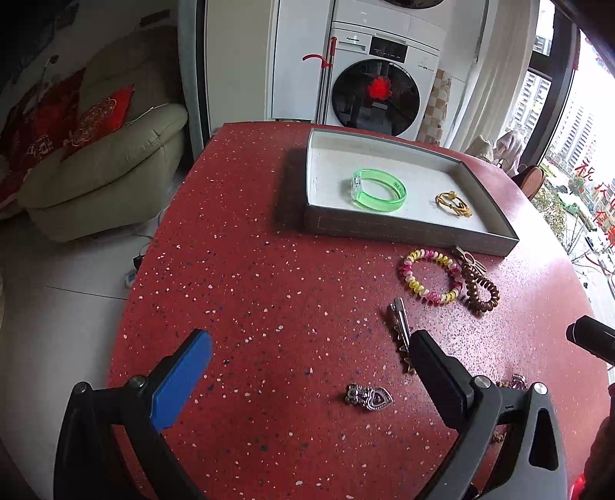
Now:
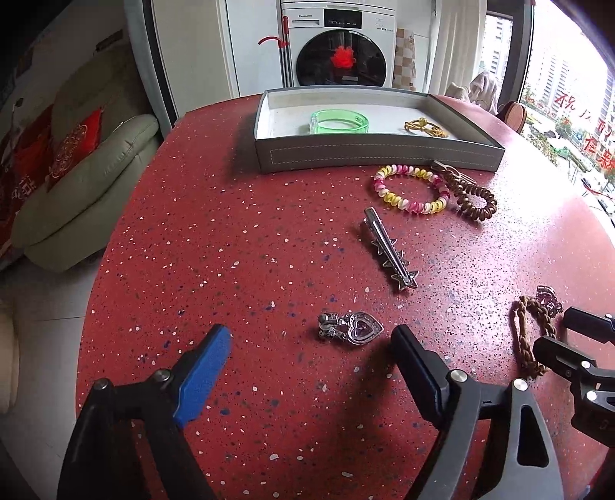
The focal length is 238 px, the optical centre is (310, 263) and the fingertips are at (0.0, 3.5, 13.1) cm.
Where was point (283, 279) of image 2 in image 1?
[321, 350]
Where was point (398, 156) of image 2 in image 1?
[427, 239]
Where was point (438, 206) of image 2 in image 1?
[451, 297]
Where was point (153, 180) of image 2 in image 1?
[190, 202]
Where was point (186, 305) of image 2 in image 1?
[232, 356]
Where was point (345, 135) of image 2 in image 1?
[386, 216]
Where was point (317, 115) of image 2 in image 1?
[360, 174]
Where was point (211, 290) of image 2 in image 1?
[256, 347]
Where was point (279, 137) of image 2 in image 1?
[329, 206]
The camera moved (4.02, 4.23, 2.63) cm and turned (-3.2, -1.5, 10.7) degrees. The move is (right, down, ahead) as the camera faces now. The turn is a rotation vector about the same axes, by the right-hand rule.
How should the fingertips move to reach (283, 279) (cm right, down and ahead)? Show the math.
Same point in image 1: (321, 350)
Lens distortion: small
Corrected for the turn = (321, 350) rotated by (3.2, 1.5, -10.7) degrees = (341, 331)
Parallax in x = 341 − 283 = 58 px
Pixels from centre = 341 − 310 = 31 px
Depth = (focal length × move right − pixels from centre × move ahead) / parallax = (238 × 4.02 − 31 × 2.63) / 58 = (956.76 − 81.53) / 58 = 875.23 / 58 = 15.1 cm
Right of the camera = (x − centre x) × depth / focal length = (283 − 310) × 15.1 / 238 = -1.7 cm
Down from the camera = (y − centre y) × depth / focal length = (279 − 263) × 15.1 / 238 = 1.0 cm
From the fingertips = (right, down, depth) − fingertips = (-1.7, 1.0, 15.1) − (0.0, 3.5, 13.1) = (-1.7, -2.5, 2.0) cm
Would the fingertips close on that exact spot? no
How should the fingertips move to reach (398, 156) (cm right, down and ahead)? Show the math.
Same point in image 1: (427, 239)
Lens distortion: too large to triangulate
Estimated depth ≈ 20.5 cm
Right of the camera ≈ 8.7 cm
Down from the camera ≈ -10.5 cm
From the fingertips = (right, down, depth) − fingertips = (8.7, -10.5, 20.5) − (0.0, 3.5, 13.1) = (8.7, -14.0, 7.4) cm
Would the fingertips close on that exact spot? no
